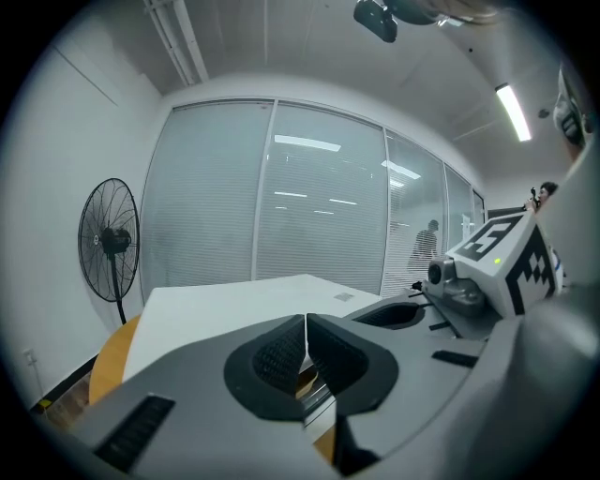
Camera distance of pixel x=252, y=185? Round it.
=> 37 inches
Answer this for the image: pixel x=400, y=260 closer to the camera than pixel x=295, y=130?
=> Nope
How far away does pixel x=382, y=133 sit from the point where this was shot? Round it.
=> 43 inches
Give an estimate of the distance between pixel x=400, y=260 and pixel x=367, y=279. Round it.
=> 16 inches
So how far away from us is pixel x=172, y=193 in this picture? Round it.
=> 33 inches
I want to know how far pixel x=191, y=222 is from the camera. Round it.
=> 35 inches
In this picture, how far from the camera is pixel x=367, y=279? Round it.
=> 43 inches
